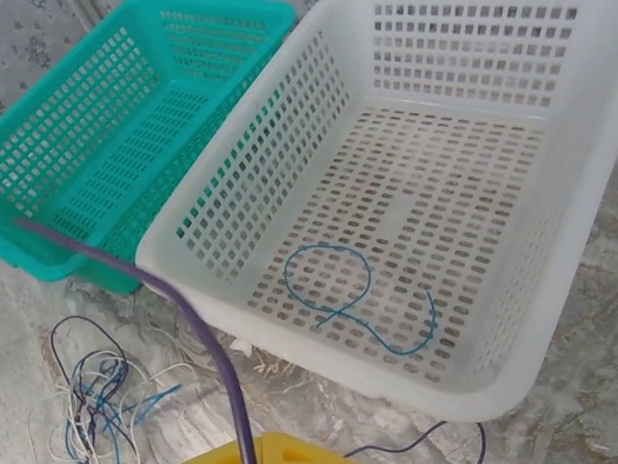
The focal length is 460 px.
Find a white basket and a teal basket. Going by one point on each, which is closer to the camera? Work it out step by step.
White basket: pixel (433, 138), depth ≈ 43.2 cm
Teal basket: pixel (87, 156), depth ≈ 57.6 cm
Comparison: 43.2 < 57.6
Closer to the camera: white basket
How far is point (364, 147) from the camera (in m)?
0.453
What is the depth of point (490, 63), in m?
0.417
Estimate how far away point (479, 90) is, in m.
0.431
